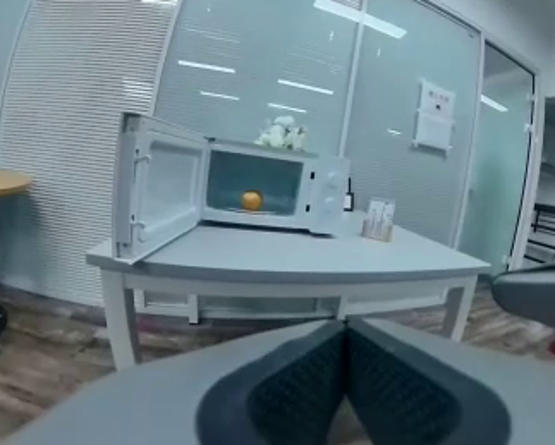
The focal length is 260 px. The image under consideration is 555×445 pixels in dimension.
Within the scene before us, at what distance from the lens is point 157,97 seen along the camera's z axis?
1287 mm

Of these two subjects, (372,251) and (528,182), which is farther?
(528,182)

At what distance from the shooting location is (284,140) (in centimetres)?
81.6

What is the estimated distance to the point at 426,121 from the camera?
4.887 ft

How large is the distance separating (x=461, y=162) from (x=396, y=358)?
6.815 feet

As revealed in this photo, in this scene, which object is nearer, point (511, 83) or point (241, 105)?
point (241, 105)

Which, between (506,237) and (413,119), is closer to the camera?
(413,119)

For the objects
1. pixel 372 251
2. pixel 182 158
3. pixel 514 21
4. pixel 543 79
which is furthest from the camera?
pixel 543 79

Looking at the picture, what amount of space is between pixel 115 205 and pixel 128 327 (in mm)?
278

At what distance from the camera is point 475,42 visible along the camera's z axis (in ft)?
4.564

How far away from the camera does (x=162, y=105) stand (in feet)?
4.272

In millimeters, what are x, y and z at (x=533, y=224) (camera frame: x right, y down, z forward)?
(2793, 91, 2001)

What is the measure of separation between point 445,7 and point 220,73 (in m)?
1.732

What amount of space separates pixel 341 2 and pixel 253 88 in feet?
2.655

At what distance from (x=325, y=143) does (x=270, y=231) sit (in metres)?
0.857

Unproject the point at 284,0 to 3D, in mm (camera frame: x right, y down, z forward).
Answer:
(-27, -1289, 1228)

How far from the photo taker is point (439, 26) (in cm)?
134.1

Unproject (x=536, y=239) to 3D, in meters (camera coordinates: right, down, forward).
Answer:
(2.890, 0.280, 2.027)

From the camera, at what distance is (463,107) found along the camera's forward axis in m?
1.496

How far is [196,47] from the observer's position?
124.9 cm

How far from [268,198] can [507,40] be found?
104.52 inches

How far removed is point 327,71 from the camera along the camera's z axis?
135.0 centimetres

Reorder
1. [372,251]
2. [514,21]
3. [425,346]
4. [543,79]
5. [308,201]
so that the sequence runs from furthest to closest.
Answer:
1. [543,79]
2. [514,21]
3. [308,201]
4. [372,251]
5. [425,346]
